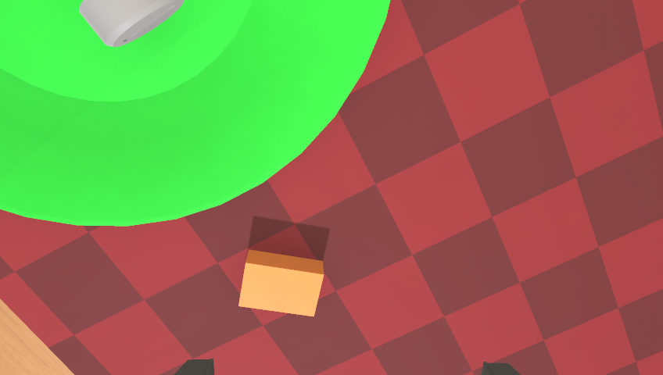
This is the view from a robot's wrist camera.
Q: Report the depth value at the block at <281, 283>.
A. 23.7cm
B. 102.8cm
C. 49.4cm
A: A. 23.7cm
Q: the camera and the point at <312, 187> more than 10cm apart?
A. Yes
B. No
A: A. Yes
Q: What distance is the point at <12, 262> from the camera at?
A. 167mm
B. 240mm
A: B. 240mm
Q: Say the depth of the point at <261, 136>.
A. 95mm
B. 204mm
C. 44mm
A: B. 204mm
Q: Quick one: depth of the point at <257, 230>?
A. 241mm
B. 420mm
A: A. 241mm
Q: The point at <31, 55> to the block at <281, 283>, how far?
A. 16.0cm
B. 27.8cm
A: A. 16.0cm
